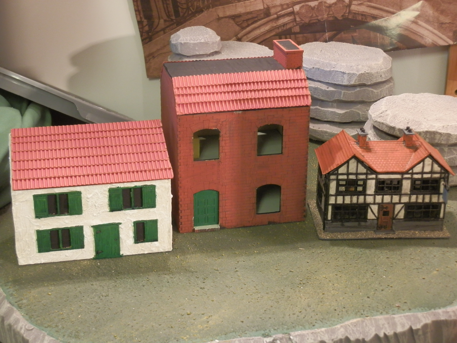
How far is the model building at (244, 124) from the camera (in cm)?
80.9
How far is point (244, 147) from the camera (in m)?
0.75
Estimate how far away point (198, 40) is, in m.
1.00
